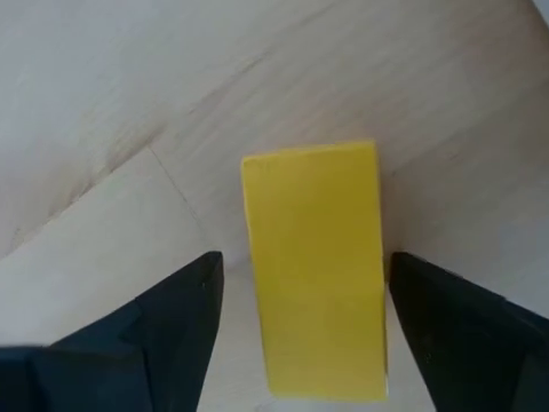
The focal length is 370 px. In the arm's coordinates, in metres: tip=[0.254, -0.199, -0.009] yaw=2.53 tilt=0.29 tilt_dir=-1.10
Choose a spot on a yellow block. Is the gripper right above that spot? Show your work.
Yellow block: pixel (311, 184)
Going straight down, the gripper lands at: (312, 268)
Error right in the image ≈ 0.002 m
Error up in the image ≈ 0.027 m
Image right, in the arm's axes = (cos(yaw), sin(yaw)) = (cos(2.53), sin(2.53)) = (-0.819, 0.574)
Image up, in the arm's axes = (-sin(yaw), cos(yaw)) = (-0.574, -0.819)
Move = error right × image right + error up × image up = 0.002 × (-0.819, 0.574) + 0.027 × (-0.574, -0.819) = (-0.017, -0.021) m
Target = tip + move = (0.254, -0.199) + (-0.017, -0.021) = (0.237, -0.220) m
Distance to move = √((-0.017)² + (-0.021)²) = 0.027 m
Lined up (within 0.02 m)? 0.027 ≥ 0.02, so no
